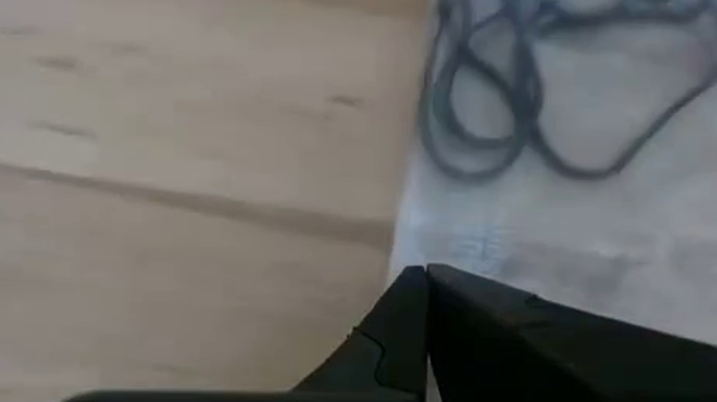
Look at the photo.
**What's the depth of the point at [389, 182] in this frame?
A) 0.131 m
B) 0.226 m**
A

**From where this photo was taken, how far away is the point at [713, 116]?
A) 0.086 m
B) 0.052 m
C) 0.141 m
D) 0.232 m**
C

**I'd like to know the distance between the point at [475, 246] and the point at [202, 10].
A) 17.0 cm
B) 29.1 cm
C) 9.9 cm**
C

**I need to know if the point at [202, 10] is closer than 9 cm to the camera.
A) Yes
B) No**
B

